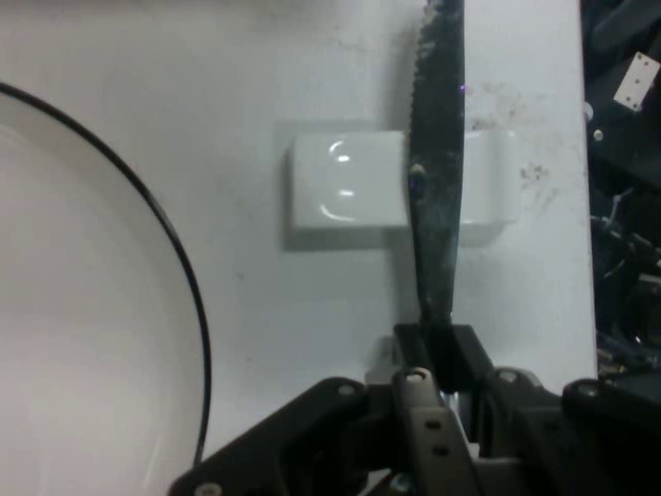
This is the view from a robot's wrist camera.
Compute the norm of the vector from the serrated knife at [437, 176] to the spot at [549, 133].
5.0 cm

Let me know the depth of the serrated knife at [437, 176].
18.5 cm

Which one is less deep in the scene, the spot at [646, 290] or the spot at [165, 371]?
the spot at [165, 371]

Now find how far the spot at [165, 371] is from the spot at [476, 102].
13.4 cm

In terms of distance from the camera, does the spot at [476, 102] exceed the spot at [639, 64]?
no

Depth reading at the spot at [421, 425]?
11.3 cm

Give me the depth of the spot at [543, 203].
20.8 cm

